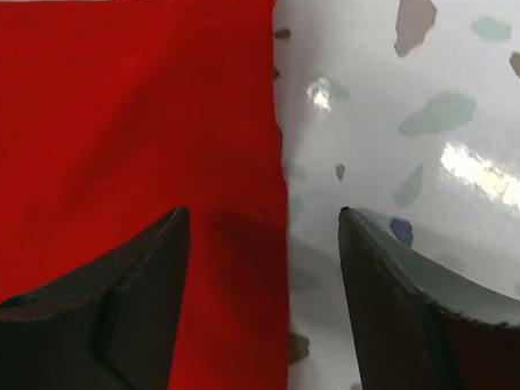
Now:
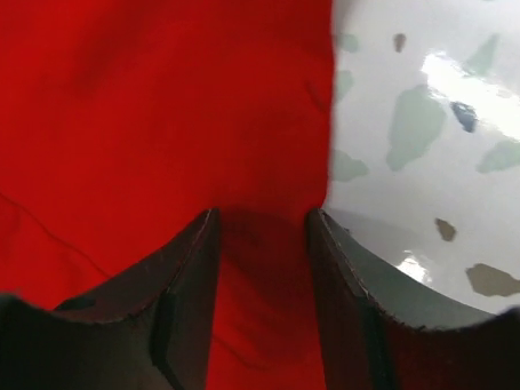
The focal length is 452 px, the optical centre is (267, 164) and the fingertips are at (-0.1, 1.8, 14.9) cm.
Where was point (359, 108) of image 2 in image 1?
[309, 228]
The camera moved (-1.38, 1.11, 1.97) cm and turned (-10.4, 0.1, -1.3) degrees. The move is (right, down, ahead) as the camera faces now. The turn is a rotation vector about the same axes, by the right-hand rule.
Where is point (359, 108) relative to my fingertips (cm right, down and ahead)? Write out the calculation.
In image 1: (309, 228)
Lens distortion: small
Without the rotation = (309, 228) rotated by (10.4, -0.1, 1.3) degrees = (307, 146)
Shift in x = 307 − 359 = -52 px
Pixels from centre = 307 − 267 = 40 px
Depth = (focal length × move right − pixels from centre × move ahead) / shift = (452 × (-1.38) − 40 × 1.97) / (-52) = (-623.76 − 78.8) / (-52) = -702.56 / (-52) = 13.5 cm
Right of the camera = (x − centre x) × depth / focal length = (359 − 267) × 13.5 / 452 = 2.7 cm
Down from the camera = (y − centre y) × depth / focal length = (108 − 164) × 13.5 / 452 = -1.7 cm
From the fingertips = (right, down, depth) − fingertips = (2.7, -1.7, 13.5) − (-0.1, 1.8, 14.9) = (2.8, -3.5, -1.4) cm
Between the fingers? no
